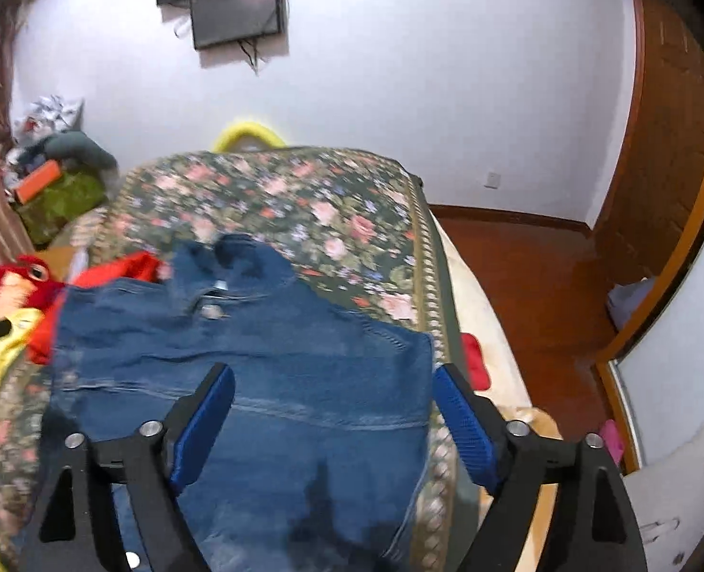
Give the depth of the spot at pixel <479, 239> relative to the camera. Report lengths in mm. 1439 millimeters
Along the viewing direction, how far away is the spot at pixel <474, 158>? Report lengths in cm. 132.9 centimeters
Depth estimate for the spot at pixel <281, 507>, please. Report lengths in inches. 7.5 inches
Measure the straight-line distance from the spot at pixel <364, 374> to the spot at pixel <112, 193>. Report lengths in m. 1.933 meters
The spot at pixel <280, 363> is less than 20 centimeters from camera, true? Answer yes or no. No
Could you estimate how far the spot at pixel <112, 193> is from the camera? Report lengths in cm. 131.2 centimeters
